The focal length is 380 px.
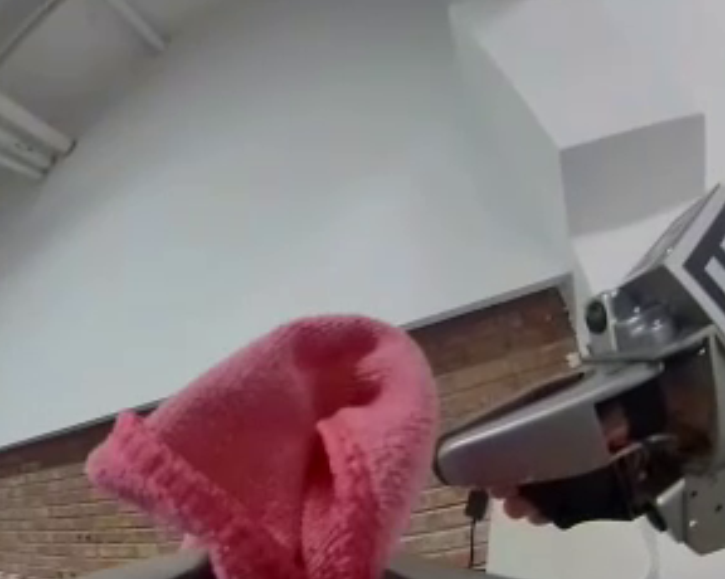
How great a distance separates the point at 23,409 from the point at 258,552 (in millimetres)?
1833

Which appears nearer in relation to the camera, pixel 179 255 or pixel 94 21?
pixel 179 255

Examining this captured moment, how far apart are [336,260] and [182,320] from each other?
1.696 feet

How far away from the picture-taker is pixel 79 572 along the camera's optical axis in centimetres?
102.0

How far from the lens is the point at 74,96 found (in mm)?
1579

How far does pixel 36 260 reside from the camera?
4.480 feet

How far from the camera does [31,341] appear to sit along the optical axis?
1239 millimetres

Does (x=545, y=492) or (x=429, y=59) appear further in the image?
(x=429, y=59)

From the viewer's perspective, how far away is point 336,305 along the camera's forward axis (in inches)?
39.65

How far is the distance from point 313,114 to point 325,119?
0.177 ft

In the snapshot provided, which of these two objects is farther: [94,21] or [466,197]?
[94,21]

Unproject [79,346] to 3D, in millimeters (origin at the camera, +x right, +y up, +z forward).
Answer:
(-1058, -184, 1161)

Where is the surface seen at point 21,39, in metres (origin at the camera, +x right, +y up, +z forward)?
(-1.433, 1.251, 1.176)

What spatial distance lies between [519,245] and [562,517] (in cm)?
87.9

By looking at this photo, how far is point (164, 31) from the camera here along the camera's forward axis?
1.514 metres

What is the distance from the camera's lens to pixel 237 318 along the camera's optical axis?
1054mm

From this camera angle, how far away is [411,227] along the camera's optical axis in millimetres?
1027

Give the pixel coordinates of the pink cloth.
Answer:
(288,477)
